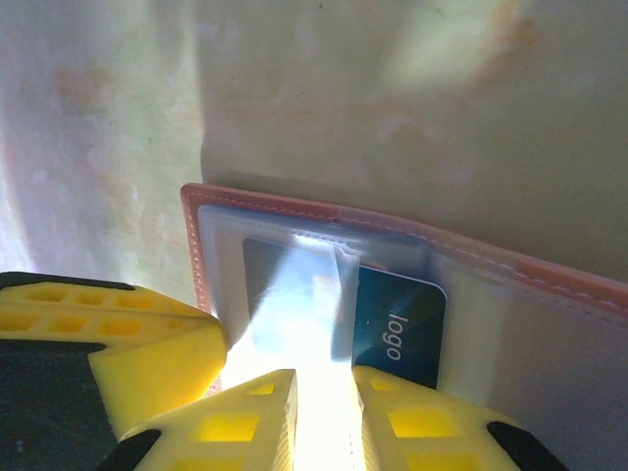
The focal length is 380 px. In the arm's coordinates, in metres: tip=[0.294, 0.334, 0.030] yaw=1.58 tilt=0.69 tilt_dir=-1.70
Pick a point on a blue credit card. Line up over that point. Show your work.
Blue credit card: at (399, 309)
Spot straight below the gripper: (345, 366)
Error right in the image ≈ 0.014 m
Error up in the image ≈ 0.022 m
Image right, in the arm's axes = (cos(yaw), sin(yaw)) = (cos(1.58), sin(1.58)) = (-0.009, 1.000)
Image up, in the arm's axes = (-sin(yaw), cos(yaw)) = (-1.000, -0.009)
Move = error right × image right + error up × image up = 0.014 × (-0.009, 1.000) + 0.022 × (-1.000, -0.009) = (-0.022, 0.014) m
Goal = tip + move = (0.294, 0.334) + (-0.022, 0.014) = (0.272, 0.348) m
Distance to move = √((-0.022)² + 0.014²) = 0.026 m
Already lined up (within 0.02 m)? 0.026 ≥ 0.02, so no
